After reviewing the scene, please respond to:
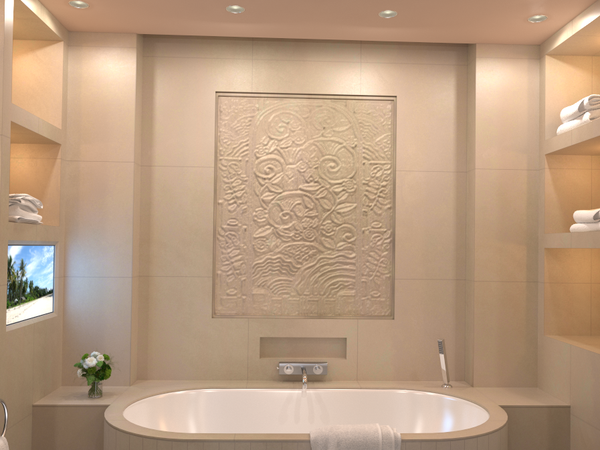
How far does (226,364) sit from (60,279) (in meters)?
1.03

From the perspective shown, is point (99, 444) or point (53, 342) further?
point (53, 342)

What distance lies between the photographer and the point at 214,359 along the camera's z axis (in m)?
3.43

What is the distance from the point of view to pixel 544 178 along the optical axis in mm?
3312

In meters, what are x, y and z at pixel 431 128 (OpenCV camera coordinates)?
(0.78, -0.57, 3.53)

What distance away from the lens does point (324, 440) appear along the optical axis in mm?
2365

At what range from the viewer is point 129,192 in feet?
10.8

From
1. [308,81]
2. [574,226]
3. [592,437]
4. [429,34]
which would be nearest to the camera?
[592,437]

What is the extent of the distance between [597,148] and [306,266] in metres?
1.70

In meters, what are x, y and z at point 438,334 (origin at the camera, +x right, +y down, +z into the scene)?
(0.82, 0.65, 3.49)

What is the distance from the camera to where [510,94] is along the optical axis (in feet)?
11.2

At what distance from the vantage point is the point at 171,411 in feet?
10.3

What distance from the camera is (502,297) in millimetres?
3357

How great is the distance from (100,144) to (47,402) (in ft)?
4.53

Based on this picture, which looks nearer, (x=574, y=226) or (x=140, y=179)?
(x=574, y=226)

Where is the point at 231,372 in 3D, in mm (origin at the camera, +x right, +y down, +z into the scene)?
(-400, 859, 3436)

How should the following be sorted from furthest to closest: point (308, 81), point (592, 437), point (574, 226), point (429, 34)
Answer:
point (308, 81), point (429, 34), point (574, 226), point (592, 437)

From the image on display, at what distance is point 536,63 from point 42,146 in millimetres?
2797

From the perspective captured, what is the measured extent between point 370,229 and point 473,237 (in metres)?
0.59

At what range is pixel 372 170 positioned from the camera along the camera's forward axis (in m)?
3.54

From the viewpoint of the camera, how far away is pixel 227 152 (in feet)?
11.5

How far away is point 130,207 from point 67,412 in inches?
43.7

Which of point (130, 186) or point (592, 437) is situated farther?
point (130, 186)
